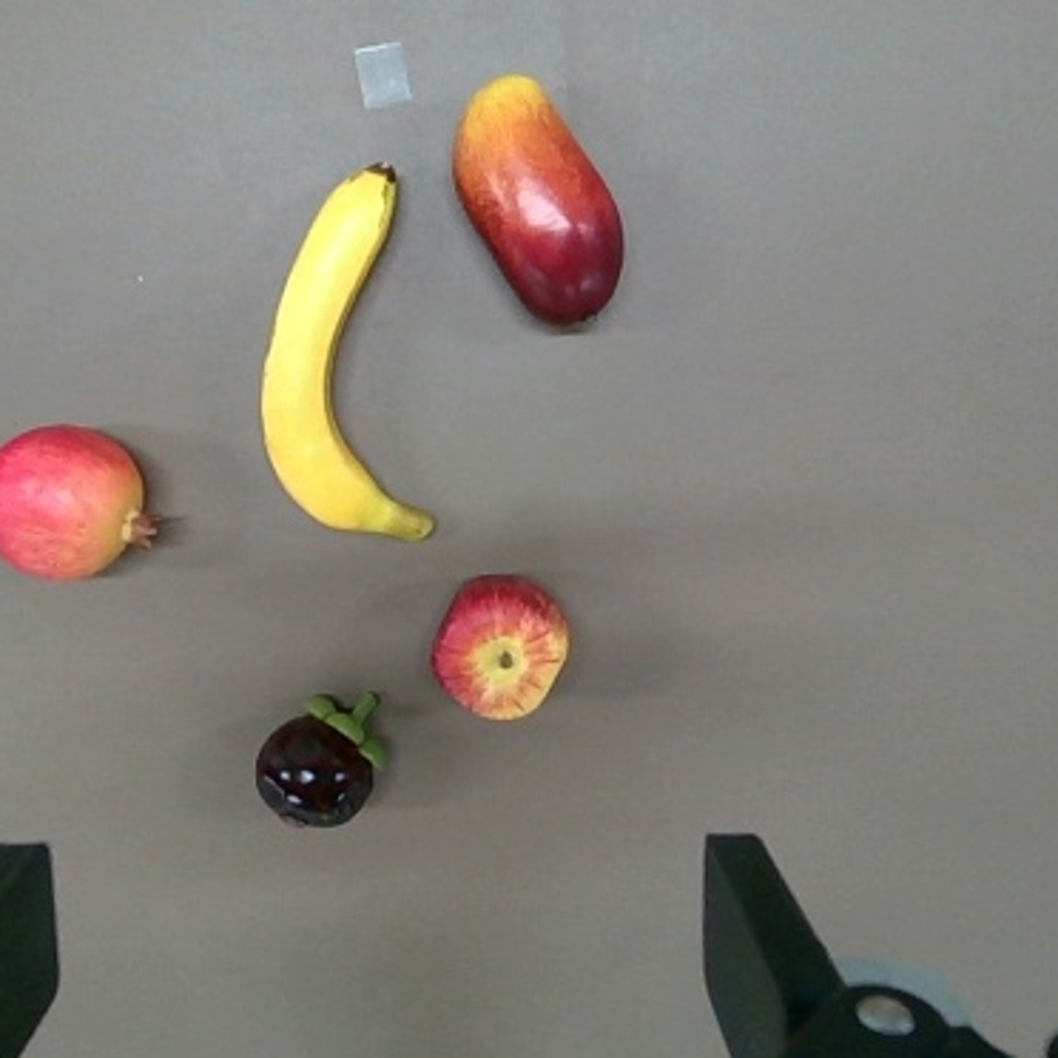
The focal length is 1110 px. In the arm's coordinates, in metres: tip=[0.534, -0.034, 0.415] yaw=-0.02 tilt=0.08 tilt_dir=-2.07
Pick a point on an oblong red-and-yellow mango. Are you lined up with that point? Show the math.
Oblong red-and-yellow mango: pixel (538, 197)
Spot straight below the gripper: (465, 440)
Offset right in the picture: about 0.037 m
Offset up in the picture: about 0.121 m
Picture right, in the arm's axes = (cos(yaw), sin(yaw)) = (cos(-0.02), sin(-0.02)) = (1.000, -0.020)
Picture up, in the arm's axes = (-sin(yaw), cos(yaw)) = (0.020, 1.000)
Move = offset right * picture right + offset up * picture up = 0.037 * (1.000, -0.020) + 0.121 * (0.020, 1.000) = (0.039, 0.120) m
New position = tip + move = (0.534, -0.034) + (0.039, 0.120) = (0.573, 0.086) m
Length of the move = sqrt(0.039^2 + 0.120^2) = 0.126 m
Lined up (within 0.02 m)? 0.126 >= 0.02, so no
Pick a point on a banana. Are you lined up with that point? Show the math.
Banana: pixel (319, 356)
Spot straight below the gripper: (465, 440)
Offset right in the picture: about -0.071 m
Offset up in the picture: about 0.047 m
Picture right, in the arm's axes = (cos(yaw), sin(yaw)) = (cos(-0.02), sin(-0.02)) = (1.000, -0.020)
Picture up, in the arm's axes = (-sin(yaw), cos(yaw)) = (0.020, 1.000)
Move = offset right * picture right + offset up * picture up = -0.071 * (1.000, -0.020) + 0.047 * (0.020, 1.000) = (-0.070, 0.048) m
New position = tip + move = (0.534, -0.034) + (-0.070, 0.048) = (0.464, 0.014) m
Length of the move = sqrt((-0.070)^2 + 0.048^2) = 0.085 m
Lined up (within 0.02 m)? 0.085 >= 0.02, so no
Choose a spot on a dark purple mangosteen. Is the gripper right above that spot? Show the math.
Dark purple mangosteen: pixel (319, 760)
Spot straight below the gripper: (465, 440)
Offset right in the picture: about -0.075 m
Offset up in the picture: about -0.157 m
Picture right, in the arm's axes = (cos(yaw), sin(yaw)) = (cos(-0.02), sin(-0.02)) = (1.000, -0.020)
Picture up, in the arm's axes = (-sin(yaw), cos(yaw)) = (0.020, 1.000)
Move = offset right * picture right + offset up * picture up = -0.075 * (1.000, -0.020) + (-0.157) * (0.020, 1.000) = (-0.078, -0.155) m
New position = tip + move = (0.534, -0.034) + (-0.078, -0.155) = (0.456, -0.189) m
Length of the move = sqrt((-0.078)^2 + (-0.155)^2) = 0.174 m
Lined up (within 0.02 m)? 0.174 >= 0.02, so no
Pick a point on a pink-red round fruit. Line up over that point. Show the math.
Pink-red round fruit: pixel (63, 499)
Spot straight below the gripper: (465, 440)
Offset right in the picture: about -0.189 m
Offset up in the picture: about -0.016 m
Picture right, in the arm's axes = (cos(yaw), sin(yaw)) = (cos(-0.02), sin(-0.02)) = (1.000, -0.020)
Picture up, in the arm's axes = (-sin(yaw), cos(yaw)) = (0.020, 1.000)
Move = offset right * picture right + offset up * picture up = -0.189 * (1.000, -0.020) + (-0.016) * (0.020, 1.000) = (-0.189, -0.012) m
New position = tip + move = (0.534, -0.034) + (-0.189, -0.012) = (0.345, -0.046) m
Length of the move = sqrt((-0.189)^2 + (-0.012)^2) = 0.189 m
Lined up before moving (within 0.02 m)? 0.189 >= 0.02, so no
